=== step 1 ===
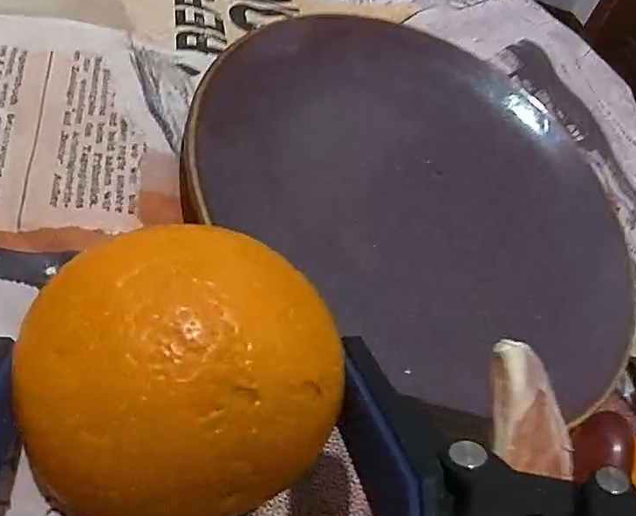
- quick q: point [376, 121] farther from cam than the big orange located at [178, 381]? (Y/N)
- Y
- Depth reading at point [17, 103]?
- 6.0 inches
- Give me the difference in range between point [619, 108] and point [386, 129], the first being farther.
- 6.3 inches
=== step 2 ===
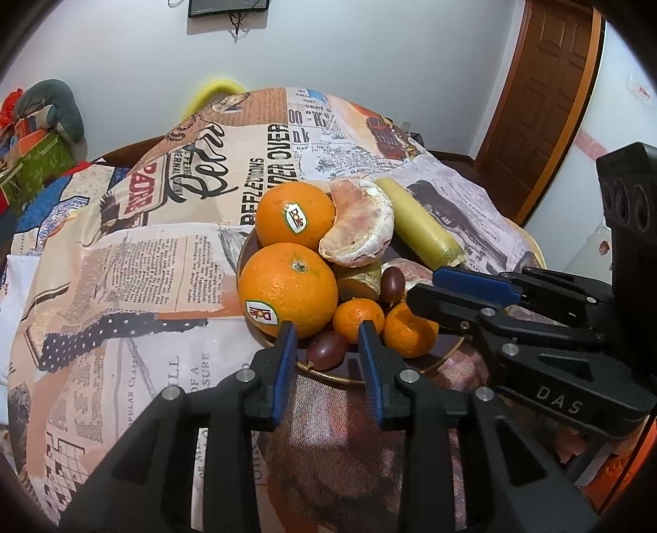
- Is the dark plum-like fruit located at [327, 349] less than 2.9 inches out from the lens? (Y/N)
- N
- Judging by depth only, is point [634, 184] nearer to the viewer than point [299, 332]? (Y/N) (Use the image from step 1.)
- N
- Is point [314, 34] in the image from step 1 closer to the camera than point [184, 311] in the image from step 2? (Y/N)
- N
